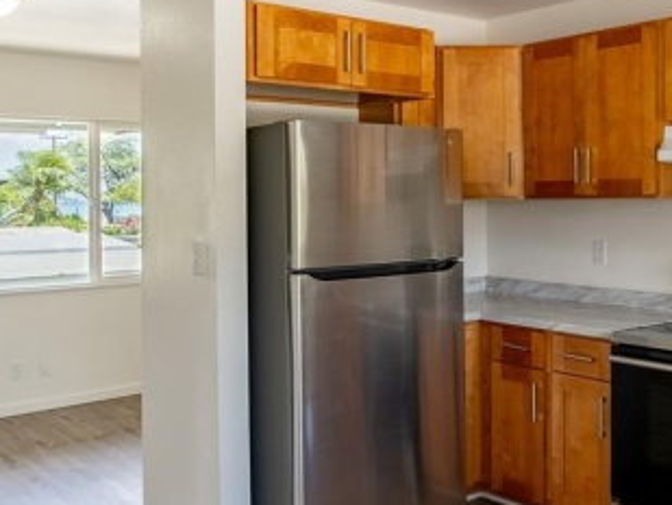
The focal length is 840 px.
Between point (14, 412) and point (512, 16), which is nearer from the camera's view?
point (512, 16)

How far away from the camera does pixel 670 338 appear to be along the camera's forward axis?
3110mm

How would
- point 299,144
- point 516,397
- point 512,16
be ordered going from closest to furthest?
point 299,144
point 516,397
point 512,16

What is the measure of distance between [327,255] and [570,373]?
3.89 feet

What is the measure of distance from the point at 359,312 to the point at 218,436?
715mm

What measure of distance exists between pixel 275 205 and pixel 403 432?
3.58ft

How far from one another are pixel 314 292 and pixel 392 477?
0.87m

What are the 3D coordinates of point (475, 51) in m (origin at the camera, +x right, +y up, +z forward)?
(0.70, 1.00, 4.06)

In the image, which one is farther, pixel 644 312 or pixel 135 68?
pixel 135 68

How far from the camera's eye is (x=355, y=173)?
342cm

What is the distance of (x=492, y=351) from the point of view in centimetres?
397

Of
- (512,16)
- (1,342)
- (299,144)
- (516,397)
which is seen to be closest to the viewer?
(299,144)

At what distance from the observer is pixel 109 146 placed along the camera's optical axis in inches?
270

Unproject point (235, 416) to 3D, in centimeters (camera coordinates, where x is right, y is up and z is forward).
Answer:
(-36, -64, 345)

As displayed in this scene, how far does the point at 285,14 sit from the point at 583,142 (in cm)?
144

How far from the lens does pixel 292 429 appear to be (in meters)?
3.34

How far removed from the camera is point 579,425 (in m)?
3.56

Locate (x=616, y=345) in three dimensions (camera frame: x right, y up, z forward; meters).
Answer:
(1.14, -0.38, 3.28)

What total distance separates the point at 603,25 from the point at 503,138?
0.80 m

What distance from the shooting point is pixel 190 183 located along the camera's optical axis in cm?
357

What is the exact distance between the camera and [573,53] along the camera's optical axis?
3.78m

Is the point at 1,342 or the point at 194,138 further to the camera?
the point at 1,342

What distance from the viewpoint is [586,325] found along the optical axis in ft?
11.6
